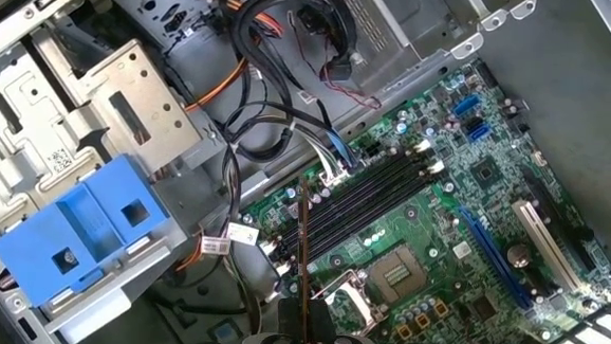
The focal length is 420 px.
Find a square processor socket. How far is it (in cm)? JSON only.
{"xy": [397, 274], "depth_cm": 36.1}
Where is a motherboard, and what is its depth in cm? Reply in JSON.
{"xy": [452, 245], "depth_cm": 35.8}
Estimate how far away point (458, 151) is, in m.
0.351
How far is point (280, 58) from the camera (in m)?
0.356
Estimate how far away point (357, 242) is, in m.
0.359
